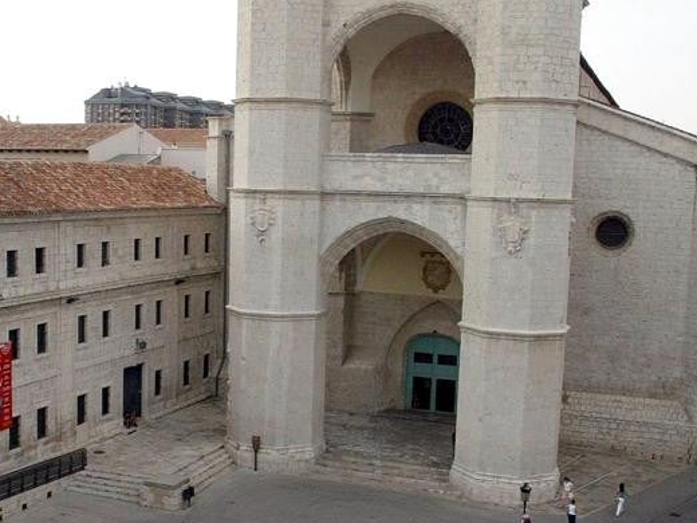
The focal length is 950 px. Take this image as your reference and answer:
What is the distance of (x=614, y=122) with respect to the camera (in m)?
34.9

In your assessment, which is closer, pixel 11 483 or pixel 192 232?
pixel 11 483

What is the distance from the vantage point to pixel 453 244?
103 feet

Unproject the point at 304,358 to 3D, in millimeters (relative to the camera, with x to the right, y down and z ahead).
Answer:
(-1533, 3317, 32655)

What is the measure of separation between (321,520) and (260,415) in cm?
509

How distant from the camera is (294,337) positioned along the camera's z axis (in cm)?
3242

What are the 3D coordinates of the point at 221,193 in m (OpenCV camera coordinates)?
(-5.47, -2.92, 40.38)

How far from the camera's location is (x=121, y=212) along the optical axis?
33625 millimetres

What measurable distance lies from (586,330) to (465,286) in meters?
7.39

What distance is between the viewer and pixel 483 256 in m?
30.3

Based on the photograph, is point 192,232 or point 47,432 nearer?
point 47,432

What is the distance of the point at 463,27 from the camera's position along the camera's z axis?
3104cm

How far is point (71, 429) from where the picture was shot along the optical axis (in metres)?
32.2

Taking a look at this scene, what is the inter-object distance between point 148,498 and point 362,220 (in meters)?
11.4

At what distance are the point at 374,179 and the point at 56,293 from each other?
11.2m

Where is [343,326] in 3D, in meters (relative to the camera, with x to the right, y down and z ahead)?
(-0.24, 2.65, 39.16)

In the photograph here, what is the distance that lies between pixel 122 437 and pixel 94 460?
240 cm

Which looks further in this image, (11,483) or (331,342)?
(331,342)

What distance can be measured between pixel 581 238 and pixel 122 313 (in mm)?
17115

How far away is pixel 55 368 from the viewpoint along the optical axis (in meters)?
31.3

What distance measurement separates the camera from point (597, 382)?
3649cm
